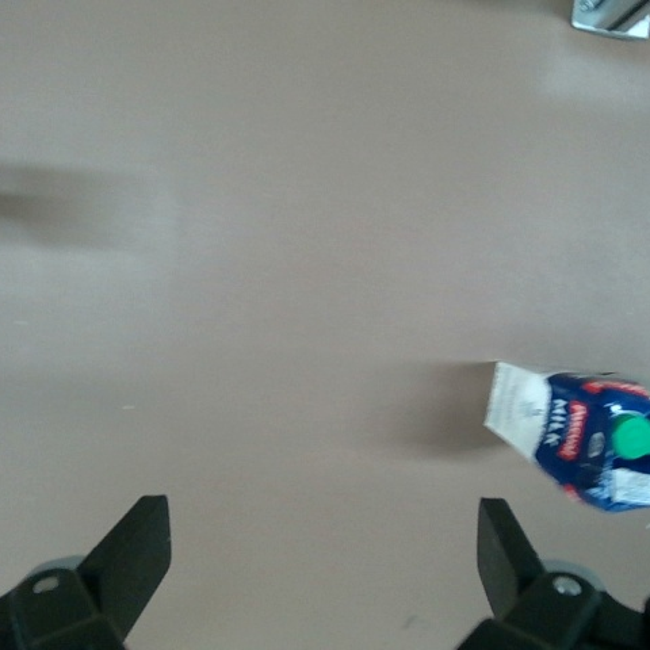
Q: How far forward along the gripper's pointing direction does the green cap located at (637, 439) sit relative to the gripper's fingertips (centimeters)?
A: 20.2 cm
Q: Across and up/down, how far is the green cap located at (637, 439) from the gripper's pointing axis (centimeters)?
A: right by 20.8 cm; down by 3.2 cm
